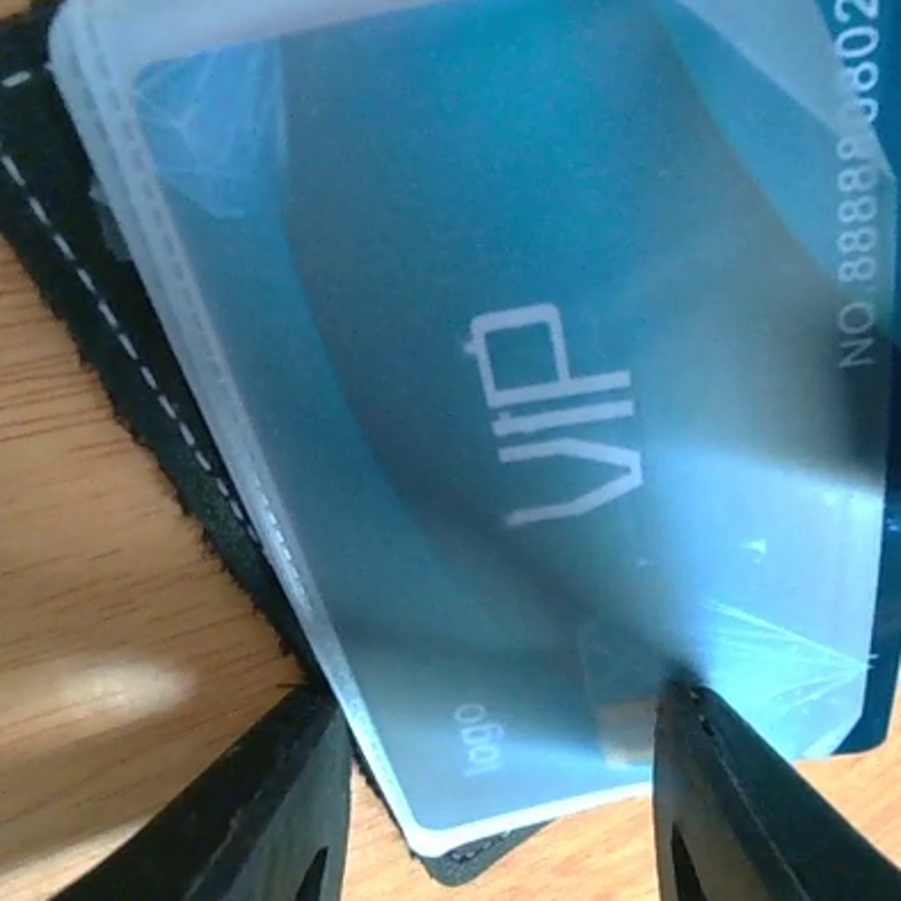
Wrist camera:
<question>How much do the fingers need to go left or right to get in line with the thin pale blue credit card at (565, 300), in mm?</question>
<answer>It's 5 mm to the right.</answer>
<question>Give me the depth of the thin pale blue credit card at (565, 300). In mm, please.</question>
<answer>Close to 71 mm.</answer>
